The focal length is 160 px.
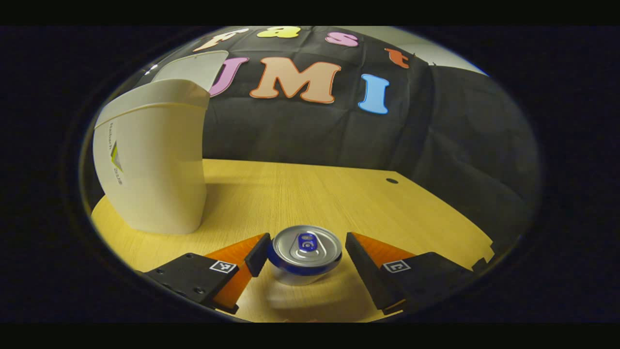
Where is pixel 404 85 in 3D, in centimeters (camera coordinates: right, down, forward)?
(46.7, -51.1, 51.2)

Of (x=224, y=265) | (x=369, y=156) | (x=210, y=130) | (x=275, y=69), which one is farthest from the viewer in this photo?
(x=369, y=156)

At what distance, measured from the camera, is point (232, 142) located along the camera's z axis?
633 mm

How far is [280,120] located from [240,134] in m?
0.20

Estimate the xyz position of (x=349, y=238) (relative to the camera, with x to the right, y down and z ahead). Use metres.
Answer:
(0.039, 0.069, 0.136)

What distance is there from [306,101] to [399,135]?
49.7 centimetres

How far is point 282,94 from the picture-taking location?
0.53 metres

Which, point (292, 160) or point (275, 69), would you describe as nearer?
point (275, 69)

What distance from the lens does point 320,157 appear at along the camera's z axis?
714 millimetres

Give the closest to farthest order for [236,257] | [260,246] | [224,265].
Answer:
[224,265]
[236,257]
[260,246]

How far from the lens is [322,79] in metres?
0.51

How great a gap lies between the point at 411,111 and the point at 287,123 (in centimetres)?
62.3

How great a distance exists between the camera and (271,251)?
12.4 cm

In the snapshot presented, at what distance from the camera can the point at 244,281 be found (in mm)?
74

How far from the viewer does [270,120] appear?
1.940ft

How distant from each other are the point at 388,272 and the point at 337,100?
26.31 inches

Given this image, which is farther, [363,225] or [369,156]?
[369,156]

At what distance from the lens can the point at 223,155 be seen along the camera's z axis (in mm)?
671

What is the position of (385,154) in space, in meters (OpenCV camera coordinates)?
(0.394, -0.127, 0.718)

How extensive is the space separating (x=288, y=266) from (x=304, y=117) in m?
0.61

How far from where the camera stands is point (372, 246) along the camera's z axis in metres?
0.11

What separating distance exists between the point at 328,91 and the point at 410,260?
0.66 metres

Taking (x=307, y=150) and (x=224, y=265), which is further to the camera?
(x=307, y=150)
